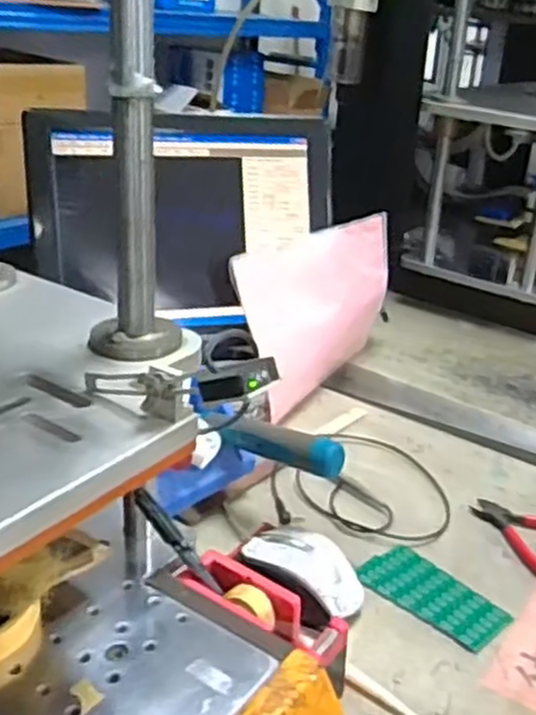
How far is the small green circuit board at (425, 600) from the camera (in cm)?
65.7
